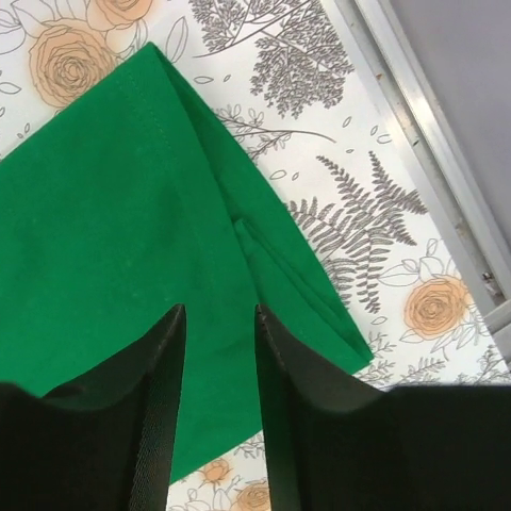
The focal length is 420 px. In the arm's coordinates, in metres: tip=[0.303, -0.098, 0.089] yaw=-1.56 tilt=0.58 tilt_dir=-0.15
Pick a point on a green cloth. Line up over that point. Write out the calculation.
Green cloth: at (131, 210)
Spot straight below the gripper: (206, 257)
Error right in the image: about -0.037 m
Error up in the image: about 0.024 m
Image right, in the arm's axes = (cos(yaw), sin(yaw)) = (cos(-1.56), sin(-1.56)) = (0.011, -1.000)
Image up, in the arm's axes = (-sin(yaw), cos(yaw)) = (1.000, 0.011)
Move = error right * image right + error up * image up = -0.037 * (0.011, -1.000) + 0.024 * (1.000, 0.011) = (0.024, 0.037) m
Goal = tip + move = (0.303, -0.098) + (0.024, 0.037) = (0.327, -0.061) m
Length of the move = sqrt(0.024^2 + 0.037^2) = 0.044 m
Lined up before moving (within 0.02 m)? 0.044 >= 0.02, so no
